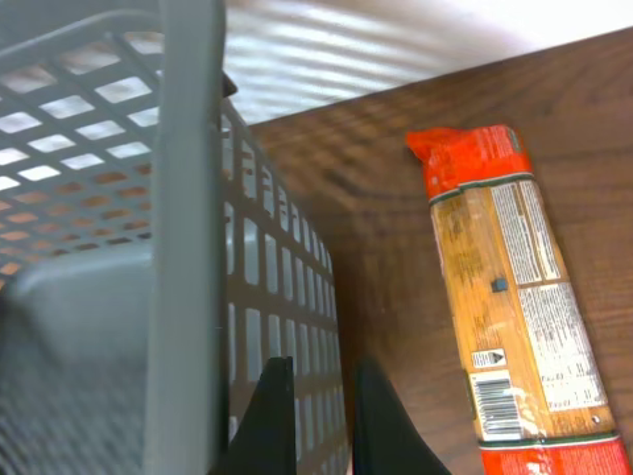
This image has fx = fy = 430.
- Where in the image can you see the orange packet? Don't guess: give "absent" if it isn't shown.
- (512, 304)
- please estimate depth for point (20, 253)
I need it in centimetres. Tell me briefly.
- 41.1 cm, roughly.
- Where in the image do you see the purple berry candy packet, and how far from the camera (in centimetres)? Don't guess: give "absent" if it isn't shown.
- absent
